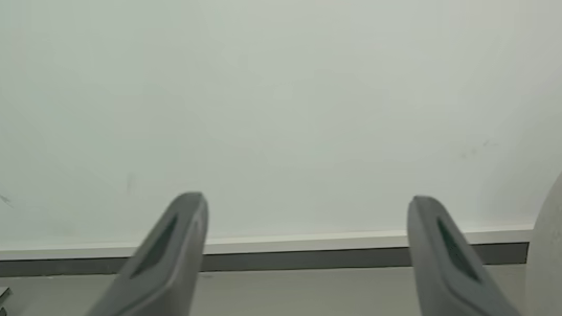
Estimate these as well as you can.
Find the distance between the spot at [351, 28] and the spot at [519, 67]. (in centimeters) Straight line: 22.7 centimeters.
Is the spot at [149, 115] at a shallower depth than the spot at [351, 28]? No
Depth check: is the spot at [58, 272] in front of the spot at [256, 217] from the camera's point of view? No
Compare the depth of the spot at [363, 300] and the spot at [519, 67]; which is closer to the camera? That would be the spot at [519, 67].
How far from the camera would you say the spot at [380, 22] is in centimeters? I'd say 67.2 centimeters.
